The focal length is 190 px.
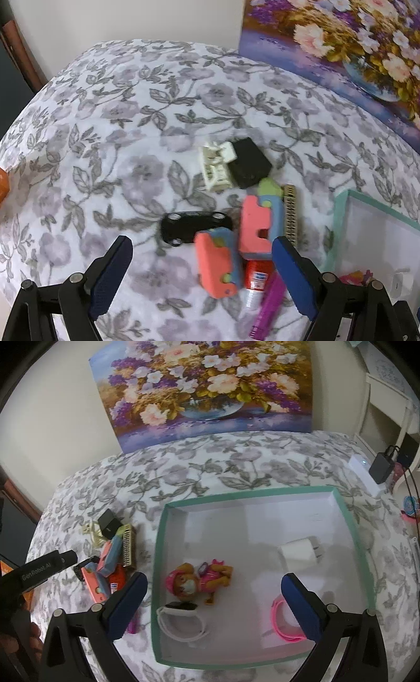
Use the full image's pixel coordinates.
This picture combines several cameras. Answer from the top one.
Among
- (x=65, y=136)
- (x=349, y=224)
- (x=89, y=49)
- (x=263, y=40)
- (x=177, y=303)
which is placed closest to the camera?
(x=177, y=303)

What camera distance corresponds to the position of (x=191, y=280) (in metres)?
0.182

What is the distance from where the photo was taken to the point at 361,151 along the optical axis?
264mm

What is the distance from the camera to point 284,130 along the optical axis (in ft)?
0.866

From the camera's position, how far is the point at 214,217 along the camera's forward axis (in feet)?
0.616

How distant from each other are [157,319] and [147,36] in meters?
0.647

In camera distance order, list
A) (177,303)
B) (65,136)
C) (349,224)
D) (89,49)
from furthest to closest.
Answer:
1. (89,49)
2. (65,136)
3. (349,224)
4. (177,303)

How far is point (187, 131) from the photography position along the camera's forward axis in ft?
0.902

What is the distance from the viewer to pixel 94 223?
20.6 centimetres

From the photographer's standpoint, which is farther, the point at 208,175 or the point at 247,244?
the point at 208,175

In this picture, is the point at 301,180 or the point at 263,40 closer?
the point at 301,180

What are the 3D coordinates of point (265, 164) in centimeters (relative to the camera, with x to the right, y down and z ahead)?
(6.5, -0.7, 21.8)

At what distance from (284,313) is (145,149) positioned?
0.901 feet

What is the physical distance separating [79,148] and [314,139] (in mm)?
372

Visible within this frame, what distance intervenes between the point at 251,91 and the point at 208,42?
0.221 meters

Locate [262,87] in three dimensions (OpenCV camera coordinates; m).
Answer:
(0.100, -0.159, 0.333)

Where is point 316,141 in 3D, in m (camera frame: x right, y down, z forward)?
(0.167, -0.048, 0.268)

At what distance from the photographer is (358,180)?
9.54 inches

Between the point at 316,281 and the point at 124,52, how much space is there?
22.72 inches

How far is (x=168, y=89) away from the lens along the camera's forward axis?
324mm

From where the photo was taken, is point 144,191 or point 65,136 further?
point 65,136

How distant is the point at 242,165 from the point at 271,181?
4.4cm

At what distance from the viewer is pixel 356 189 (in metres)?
0.236
